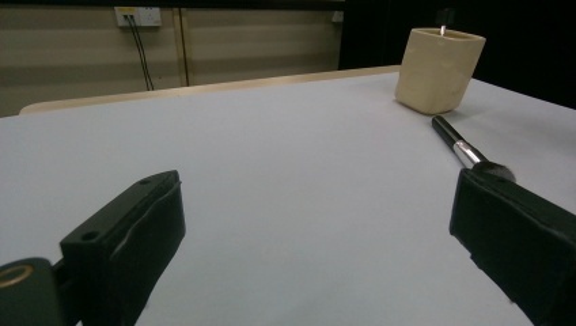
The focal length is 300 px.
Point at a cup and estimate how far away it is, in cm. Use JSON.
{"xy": [440, 57], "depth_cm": 39.3}
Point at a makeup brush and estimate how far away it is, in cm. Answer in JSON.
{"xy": [474, 160], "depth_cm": 30.6}
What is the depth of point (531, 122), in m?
0.446
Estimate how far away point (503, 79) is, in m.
0.912
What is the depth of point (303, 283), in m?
0.189
